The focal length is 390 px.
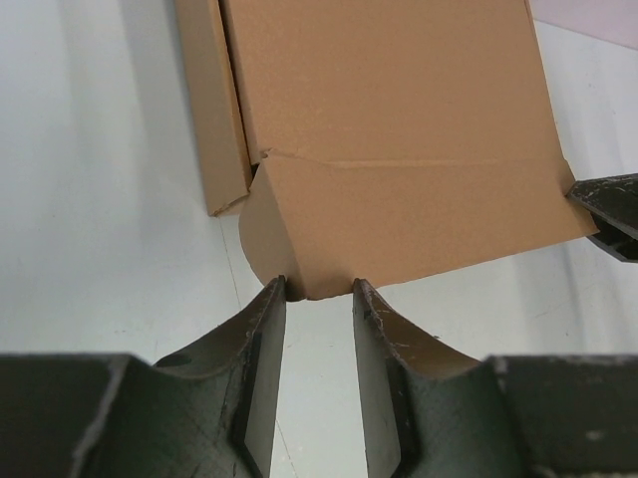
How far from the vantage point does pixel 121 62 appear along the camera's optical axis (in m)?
0.202

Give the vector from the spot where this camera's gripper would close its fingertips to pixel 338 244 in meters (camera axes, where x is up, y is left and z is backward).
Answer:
(0.017, -0.008, -0.011)

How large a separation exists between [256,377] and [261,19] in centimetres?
16.6

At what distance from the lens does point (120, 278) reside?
19.0cm

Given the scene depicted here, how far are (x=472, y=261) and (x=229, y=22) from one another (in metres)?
0.165

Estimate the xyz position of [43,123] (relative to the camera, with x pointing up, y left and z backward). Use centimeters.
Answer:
(5.6, 13.2, -18.2)

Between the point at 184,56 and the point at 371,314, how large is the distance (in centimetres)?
18.9

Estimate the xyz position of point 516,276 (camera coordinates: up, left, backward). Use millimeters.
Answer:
(-31, -179, -356)

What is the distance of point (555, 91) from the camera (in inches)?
17.03

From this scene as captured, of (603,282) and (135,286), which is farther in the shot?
(603,282)

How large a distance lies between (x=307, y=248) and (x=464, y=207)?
10.5cm

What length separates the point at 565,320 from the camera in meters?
0.390

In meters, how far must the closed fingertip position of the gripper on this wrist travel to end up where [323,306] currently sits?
0.100

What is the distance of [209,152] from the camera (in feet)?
0.660

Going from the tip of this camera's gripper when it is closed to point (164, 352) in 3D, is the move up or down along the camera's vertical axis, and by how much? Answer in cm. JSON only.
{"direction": "down", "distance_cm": 3.8}

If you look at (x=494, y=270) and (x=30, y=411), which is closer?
(x=30, y=411)

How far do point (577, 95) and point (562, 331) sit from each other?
0.282 metres

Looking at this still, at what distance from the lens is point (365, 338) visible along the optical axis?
92 mm

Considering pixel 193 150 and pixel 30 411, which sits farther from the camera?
pixel 193 150

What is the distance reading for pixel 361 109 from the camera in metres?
0.195

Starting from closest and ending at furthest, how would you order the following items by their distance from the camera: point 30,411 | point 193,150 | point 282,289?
point 30,411
point 282,289
point 193,150

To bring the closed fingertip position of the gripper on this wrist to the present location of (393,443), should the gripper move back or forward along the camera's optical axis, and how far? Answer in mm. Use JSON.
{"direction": "back", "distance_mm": 85}

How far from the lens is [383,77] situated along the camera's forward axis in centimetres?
20.8

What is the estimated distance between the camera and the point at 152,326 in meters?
0.195

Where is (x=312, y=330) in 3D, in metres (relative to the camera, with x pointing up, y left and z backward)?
(-0.054, 0.006, -0.240)

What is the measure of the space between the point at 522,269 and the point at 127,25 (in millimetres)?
360

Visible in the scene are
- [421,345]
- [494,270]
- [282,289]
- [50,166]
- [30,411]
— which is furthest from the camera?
[494,270]
